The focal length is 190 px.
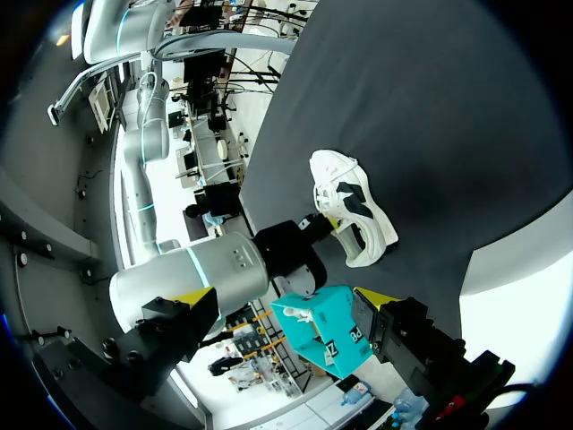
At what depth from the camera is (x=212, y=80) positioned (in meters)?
3.359

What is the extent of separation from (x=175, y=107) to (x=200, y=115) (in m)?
1.882

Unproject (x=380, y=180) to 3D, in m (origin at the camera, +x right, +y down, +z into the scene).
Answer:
(0.199, -0.082, 0.355)

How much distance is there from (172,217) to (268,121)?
128.21 inches

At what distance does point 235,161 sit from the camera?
330.1cm

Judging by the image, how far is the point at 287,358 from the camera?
2954mm

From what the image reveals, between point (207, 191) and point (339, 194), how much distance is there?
2.282 meters

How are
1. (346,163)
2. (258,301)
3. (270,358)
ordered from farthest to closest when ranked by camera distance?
(258,301), (270,358), (346,163)

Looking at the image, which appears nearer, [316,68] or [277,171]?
[316,68]

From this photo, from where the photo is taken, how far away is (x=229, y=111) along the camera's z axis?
317.0 centimetres

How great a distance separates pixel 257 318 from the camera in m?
2.161

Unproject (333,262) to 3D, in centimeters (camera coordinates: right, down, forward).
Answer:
(15.5, 13.8, 57.8)

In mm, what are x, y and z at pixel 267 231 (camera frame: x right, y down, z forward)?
(-25, 17, 268)

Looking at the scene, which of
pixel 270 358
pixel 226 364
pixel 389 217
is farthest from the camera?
pixel 270 358

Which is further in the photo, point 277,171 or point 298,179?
point 277,171

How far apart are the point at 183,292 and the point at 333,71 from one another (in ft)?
1.674

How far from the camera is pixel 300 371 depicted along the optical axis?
2913 millimetres

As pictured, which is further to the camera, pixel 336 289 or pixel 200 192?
pixel 200 192

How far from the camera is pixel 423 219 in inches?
11.35

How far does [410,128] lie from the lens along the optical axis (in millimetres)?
255

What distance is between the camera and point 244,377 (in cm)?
253.8

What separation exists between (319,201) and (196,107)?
351.5cm

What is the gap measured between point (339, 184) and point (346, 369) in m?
0.544
